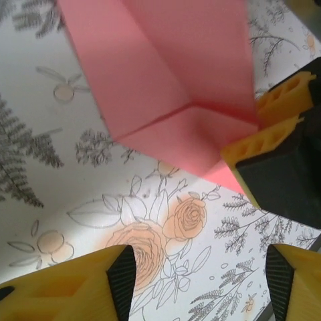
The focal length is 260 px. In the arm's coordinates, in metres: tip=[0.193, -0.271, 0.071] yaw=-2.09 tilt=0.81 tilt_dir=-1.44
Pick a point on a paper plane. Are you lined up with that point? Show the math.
Paper plane: at (172, 81)
Where the gripper would land if lowered vertically: (129, 226)
Offset right in the picture ~ 0.027 m
Offset up in the picture ~ 0.082 m
Picture right, in the arm's axes = (cos(yaw), sin(yaw)) = (cos(-2.09), sin(-2.09)) = (-0.496, -0.868)
Picture up, in the arm's axes = (-sin(yaw), cos(yaw)) = (0.868, -0.496)
Move = offset right * picture right + offset up * picture up = 0.027 * (-0.496, -0.868) + 0.082 * (0.868, -0.496) = (0.058, -0.064) m
New position = tip + move = (0.193, -0.271) + (0.058, -0.064) = (0.251, -0.335) m
Distance to move = sqrt(0.058**2 + (-0.064)**2) = 0.086 m
Lined up (within 0.02 m)? 0.086 >= 0.02, so no
